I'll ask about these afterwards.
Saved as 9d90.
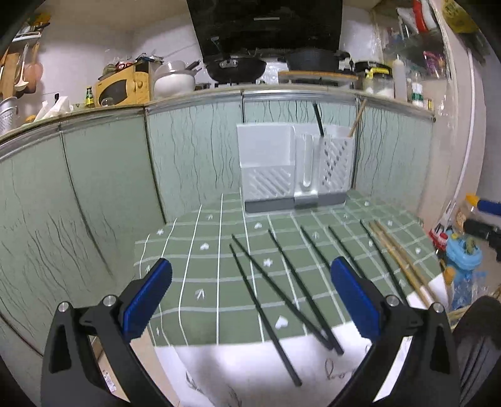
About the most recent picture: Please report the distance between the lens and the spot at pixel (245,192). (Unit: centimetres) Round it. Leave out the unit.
37
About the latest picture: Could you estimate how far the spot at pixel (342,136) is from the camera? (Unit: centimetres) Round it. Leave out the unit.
38
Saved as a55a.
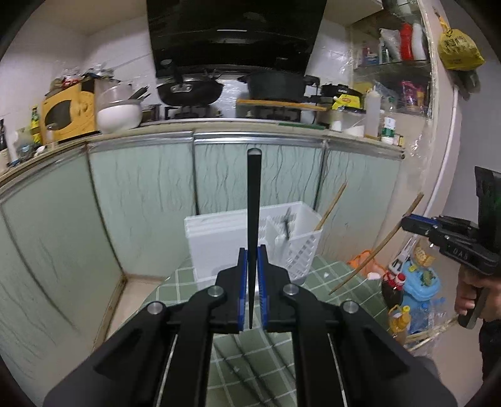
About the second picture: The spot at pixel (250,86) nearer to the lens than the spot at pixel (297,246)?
No.
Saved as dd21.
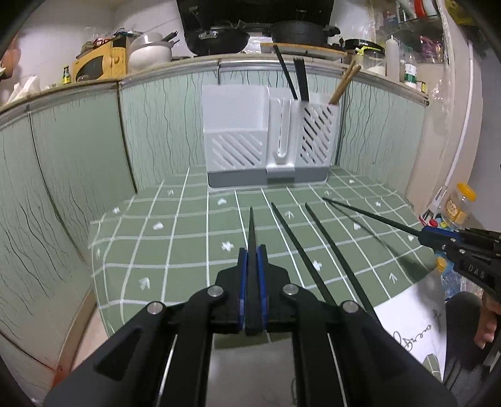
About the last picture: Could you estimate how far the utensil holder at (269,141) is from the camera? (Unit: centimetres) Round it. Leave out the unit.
31
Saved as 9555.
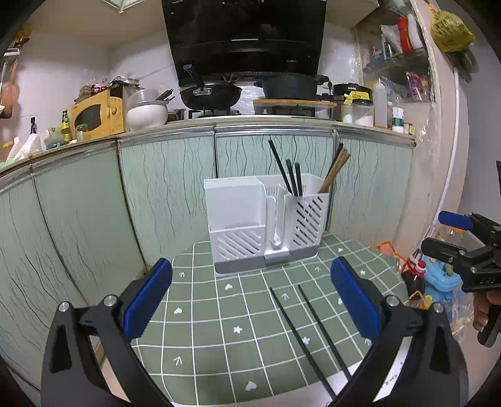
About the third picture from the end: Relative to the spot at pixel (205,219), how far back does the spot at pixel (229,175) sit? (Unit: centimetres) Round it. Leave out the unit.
32
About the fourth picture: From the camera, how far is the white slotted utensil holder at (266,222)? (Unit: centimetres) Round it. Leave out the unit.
36
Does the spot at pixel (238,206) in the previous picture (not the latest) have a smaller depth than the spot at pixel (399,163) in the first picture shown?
Yes.
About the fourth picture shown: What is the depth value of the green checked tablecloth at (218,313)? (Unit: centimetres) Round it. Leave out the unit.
29
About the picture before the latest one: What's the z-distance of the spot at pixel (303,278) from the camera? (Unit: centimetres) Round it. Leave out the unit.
19
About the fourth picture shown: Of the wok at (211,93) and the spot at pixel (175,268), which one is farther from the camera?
wok at (211,93)
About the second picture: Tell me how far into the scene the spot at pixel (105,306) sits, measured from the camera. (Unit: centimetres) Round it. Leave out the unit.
60
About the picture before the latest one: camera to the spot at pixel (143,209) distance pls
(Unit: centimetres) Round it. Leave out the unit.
29
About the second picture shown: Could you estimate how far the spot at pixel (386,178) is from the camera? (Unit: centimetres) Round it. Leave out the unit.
70
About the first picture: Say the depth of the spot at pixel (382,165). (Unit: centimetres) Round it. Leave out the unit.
66
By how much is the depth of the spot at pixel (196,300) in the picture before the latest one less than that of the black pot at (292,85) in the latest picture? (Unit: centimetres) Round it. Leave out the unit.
69
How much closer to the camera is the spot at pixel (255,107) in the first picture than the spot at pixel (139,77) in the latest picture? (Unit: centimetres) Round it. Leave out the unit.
36
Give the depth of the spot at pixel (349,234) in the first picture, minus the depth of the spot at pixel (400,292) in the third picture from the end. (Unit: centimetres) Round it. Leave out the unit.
-23
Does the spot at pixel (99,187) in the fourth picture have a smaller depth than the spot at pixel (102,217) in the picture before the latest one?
No.
